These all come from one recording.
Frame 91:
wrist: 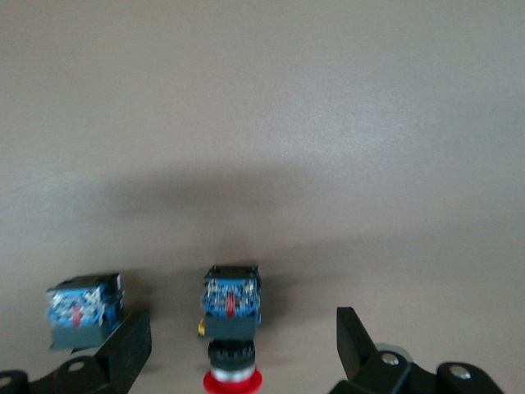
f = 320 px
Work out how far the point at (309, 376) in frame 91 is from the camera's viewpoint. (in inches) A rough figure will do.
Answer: About 9 in.
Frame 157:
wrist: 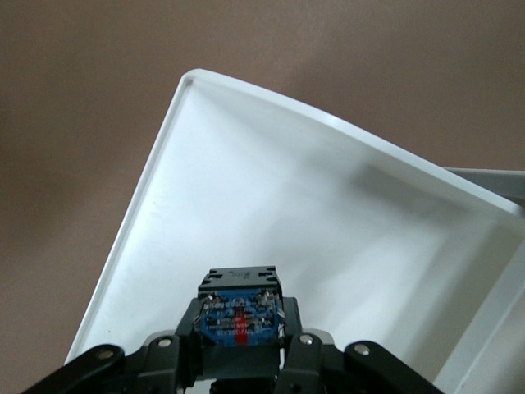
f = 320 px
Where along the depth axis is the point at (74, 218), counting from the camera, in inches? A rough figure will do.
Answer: About 13 in.
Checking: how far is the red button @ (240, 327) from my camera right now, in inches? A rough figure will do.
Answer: About 5 in.
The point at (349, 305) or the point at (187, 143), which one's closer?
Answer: The point at (187, 143).
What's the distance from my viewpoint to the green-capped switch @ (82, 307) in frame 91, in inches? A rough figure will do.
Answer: About 8 in.
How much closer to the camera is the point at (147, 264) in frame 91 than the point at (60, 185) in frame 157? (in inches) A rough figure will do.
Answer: 4 in.
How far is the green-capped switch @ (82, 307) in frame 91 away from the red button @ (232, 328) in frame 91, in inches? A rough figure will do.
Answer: About 4 in.
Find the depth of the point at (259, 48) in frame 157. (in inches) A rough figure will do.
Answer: About 13 in.
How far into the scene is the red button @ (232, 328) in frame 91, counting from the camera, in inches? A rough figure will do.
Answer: About 8 in.
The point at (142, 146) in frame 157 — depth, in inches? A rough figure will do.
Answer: About 13 in.
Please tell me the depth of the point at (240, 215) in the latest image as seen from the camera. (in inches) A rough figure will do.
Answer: About 8 in.
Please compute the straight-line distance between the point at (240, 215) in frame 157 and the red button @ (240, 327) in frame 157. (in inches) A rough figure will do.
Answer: About 3 in.
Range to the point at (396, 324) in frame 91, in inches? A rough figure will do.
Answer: About 9 in.
